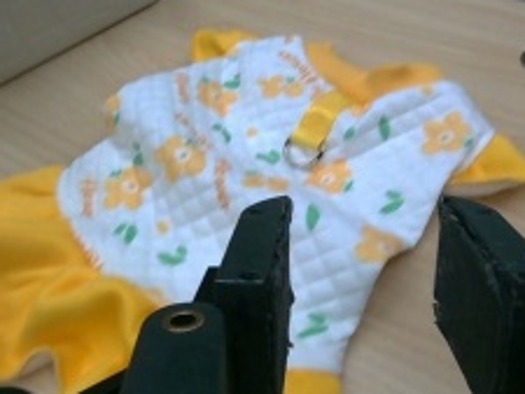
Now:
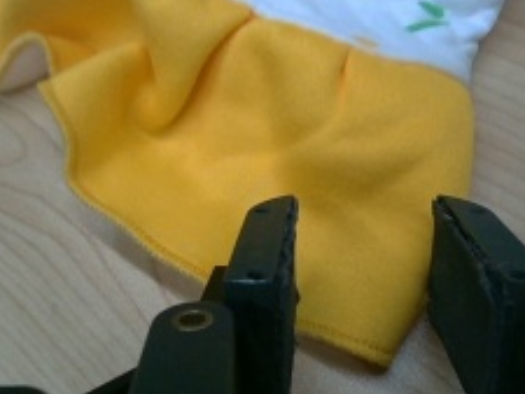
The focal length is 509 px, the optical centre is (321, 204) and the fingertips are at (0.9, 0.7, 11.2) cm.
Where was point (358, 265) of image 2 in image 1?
out of view
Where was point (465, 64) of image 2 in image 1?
[337, 360]
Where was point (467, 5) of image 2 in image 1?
[339, 315]
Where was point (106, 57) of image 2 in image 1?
[97, 368]
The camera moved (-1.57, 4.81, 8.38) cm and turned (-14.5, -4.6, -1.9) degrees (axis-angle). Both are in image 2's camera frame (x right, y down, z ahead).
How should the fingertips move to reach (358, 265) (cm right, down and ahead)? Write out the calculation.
Match in image 1: out of view, so can't triangulate
Depth by eye: about 9.5 cm
Right of the camera = (x - centre x) * depth / focal length = (358 - 321) * 9.5 / 509 = 0.7 cm
Down from the camera = (y - centre y) * depth / focal length = (265 - 204) * 9.5 / 509 = 1.1 cm
Offset = (right, down, depth) - fingertips = (0.7, 1.1, 9.5) - (0.9, 0.7, 11.2) = (-0.2, 0.4, -1.7) cm
Between the fingers? yes
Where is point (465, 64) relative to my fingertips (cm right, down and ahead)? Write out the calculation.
Match in image 1: (337, 360)
Lens distortion: small
Corrected for the turn = (337, 360) rotated by (14.5, 4.6, 1.9) degrees = (374, 228)
Shift in y = 228 - 64 = 164 px
Pixels from centre = 228 - 204 = 24 px
Depth = (focal length * move down - pixels from centre * move ahead) / shift = (509 * 4.81 - 24 * 8.38) / 164 = (2448.29 - 201.12) / 164 = 2247.17 / 164 = 13.7 cm
Right of the camera = (x - centre x) * depth / focal length = (465 - 321) * 13.7 / 509 = 3.9 cm
Down from the camera = (y - centre y) * depth / focal length = (64 - 204) * 13.7 / 509 = -3.8 cm
Offset = (right, down, depth) - fingertips = (3.9, -3.8, 13.7) - (0.9, 0.7, 11.2) = (3.0, -4.5, 2.5) cm
Between the fingers? no
